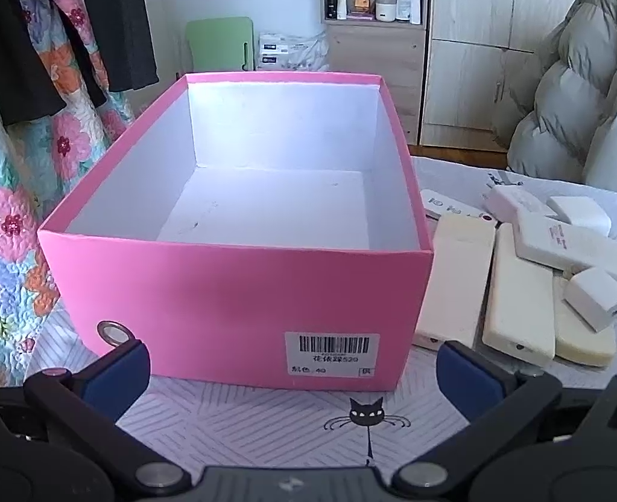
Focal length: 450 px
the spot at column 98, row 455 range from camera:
6 cm
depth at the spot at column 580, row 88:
90 cm
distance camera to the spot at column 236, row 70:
234 cm
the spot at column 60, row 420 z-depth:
7 cm
